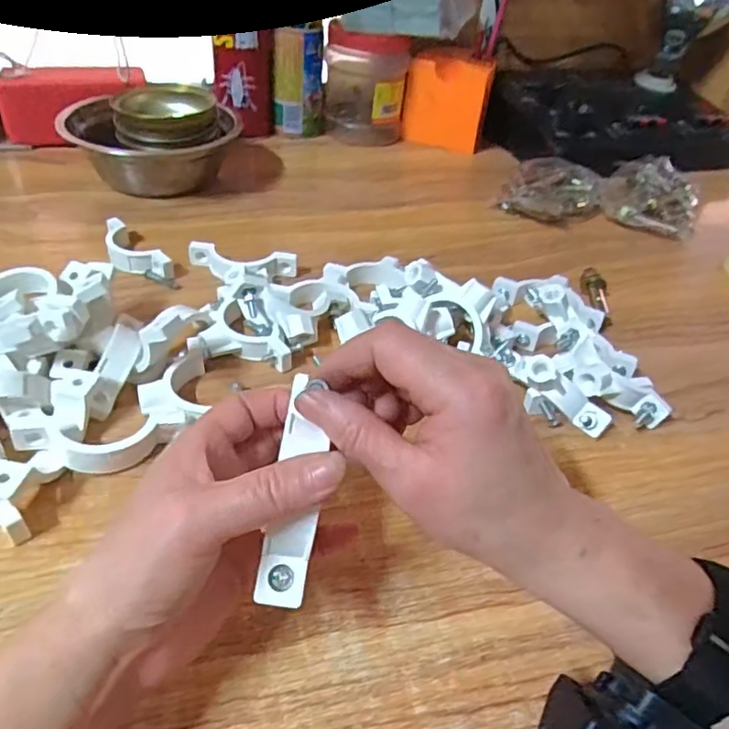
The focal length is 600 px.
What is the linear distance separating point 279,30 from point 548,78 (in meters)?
0.406

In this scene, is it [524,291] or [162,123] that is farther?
[162,123]

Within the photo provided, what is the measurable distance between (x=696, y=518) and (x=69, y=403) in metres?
0.364

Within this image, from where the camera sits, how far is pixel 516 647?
10.89 inches

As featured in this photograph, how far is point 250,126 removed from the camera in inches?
28.30

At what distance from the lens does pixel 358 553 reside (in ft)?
1.010

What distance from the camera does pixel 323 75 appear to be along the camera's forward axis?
738mm

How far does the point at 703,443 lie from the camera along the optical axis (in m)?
0.382

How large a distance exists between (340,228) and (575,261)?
0.230 meters

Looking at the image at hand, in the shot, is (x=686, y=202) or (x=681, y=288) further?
(x=686, y=202)

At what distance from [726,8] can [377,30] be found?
0.464 metres

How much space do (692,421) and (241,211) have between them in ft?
1.418

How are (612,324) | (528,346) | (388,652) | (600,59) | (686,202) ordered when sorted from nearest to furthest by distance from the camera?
1. (388,652)
2. (528,346)
3. (612,324)
4. (686,202)
5. (600,59)

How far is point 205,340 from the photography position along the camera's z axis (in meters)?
0.402

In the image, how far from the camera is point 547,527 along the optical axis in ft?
0.706

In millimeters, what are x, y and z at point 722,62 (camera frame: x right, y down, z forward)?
(494, -417, 827)

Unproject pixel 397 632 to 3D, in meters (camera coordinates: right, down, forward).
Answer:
(0.015, 0.124, 0.278)

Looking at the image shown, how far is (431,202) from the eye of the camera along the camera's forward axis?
63.0cm

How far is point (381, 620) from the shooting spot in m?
0.282

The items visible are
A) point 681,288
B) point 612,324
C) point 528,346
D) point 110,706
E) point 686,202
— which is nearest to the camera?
point 110,706

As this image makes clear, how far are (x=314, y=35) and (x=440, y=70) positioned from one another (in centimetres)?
15.3

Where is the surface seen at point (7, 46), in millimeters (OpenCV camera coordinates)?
(-387, -345, 650)

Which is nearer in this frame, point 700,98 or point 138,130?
point 138,130
